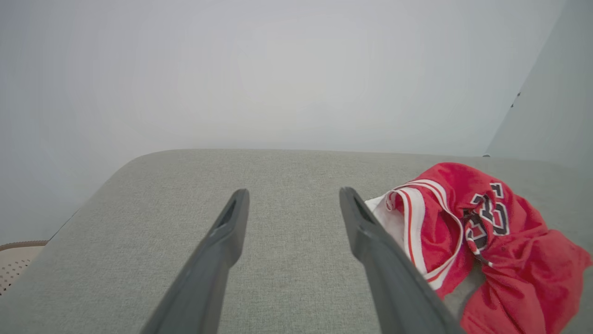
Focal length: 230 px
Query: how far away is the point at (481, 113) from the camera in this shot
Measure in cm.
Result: about 65.1 centimetres
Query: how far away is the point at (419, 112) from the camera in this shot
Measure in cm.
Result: about 63.2 centimetres
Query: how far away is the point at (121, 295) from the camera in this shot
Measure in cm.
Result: about 22.1 centimetres
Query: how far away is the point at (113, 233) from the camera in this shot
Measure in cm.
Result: about 29.0 centimetres
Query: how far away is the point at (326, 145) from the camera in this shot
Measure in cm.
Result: about 66.1 centimetres
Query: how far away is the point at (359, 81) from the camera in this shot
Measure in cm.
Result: about 57.0 centimetres
